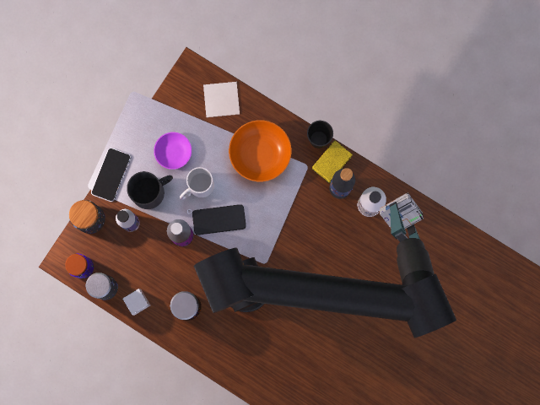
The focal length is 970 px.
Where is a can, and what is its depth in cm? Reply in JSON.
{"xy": [101, 286], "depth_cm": 250.7}
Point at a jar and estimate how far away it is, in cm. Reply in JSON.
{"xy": [79, 266], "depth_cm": 254.1}
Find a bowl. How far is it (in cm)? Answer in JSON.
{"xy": [172, 150], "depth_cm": 267.5}
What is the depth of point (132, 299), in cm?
257.4
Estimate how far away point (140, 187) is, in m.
2.66
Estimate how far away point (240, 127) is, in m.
2.64
